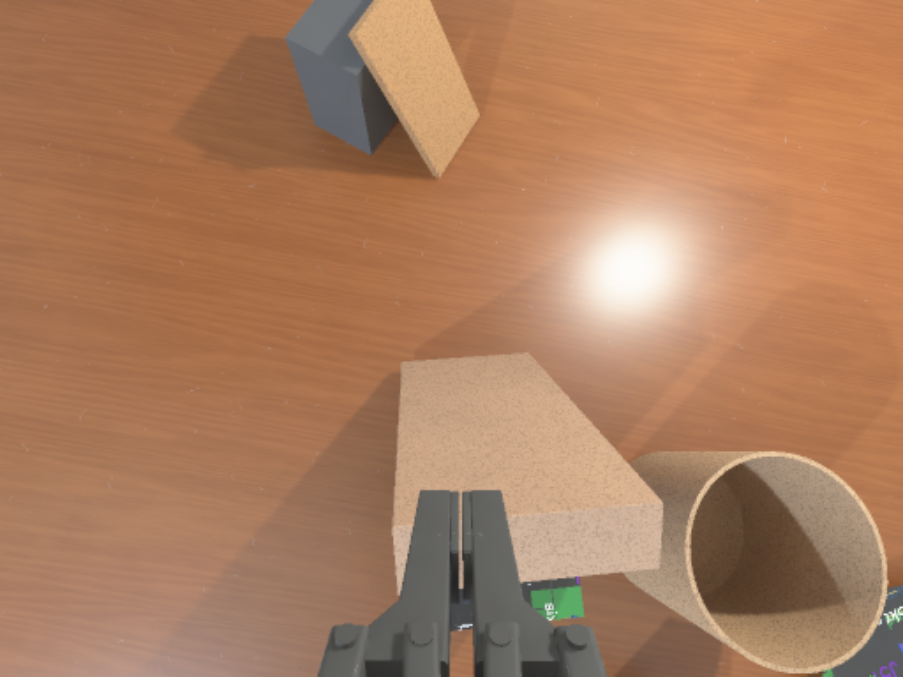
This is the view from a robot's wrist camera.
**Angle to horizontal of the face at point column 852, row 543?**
90 deg

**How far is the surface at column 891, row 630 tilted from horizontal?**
0 deg

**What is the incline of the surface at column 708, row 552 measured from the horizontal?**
0 deg

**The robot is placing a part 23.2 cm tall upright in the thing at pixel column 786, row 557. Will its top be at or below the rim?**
nope

